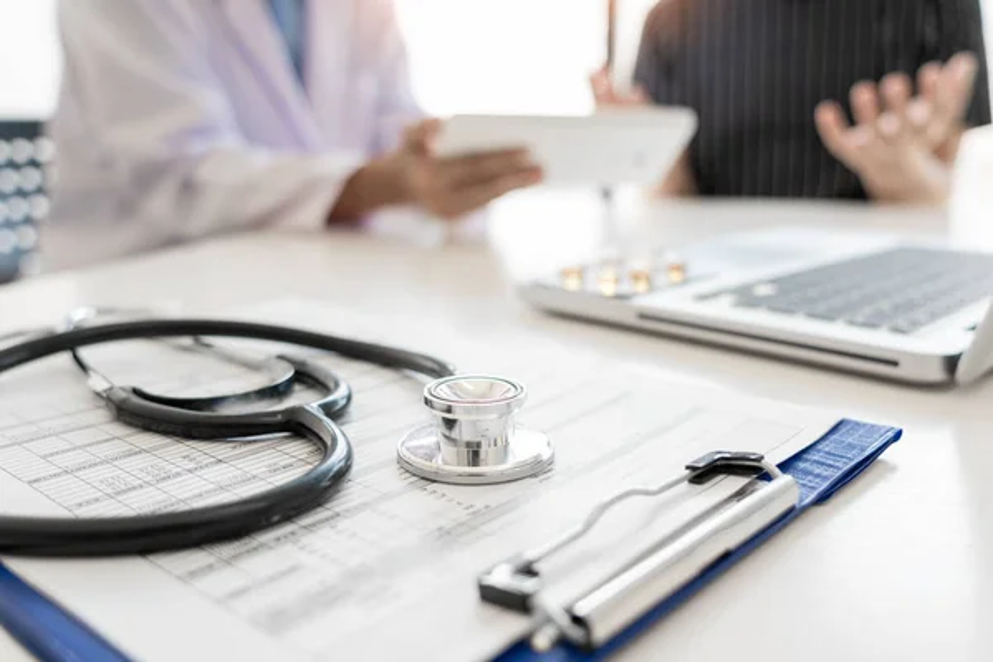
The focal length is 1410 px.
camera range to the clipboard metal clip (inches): 18.6
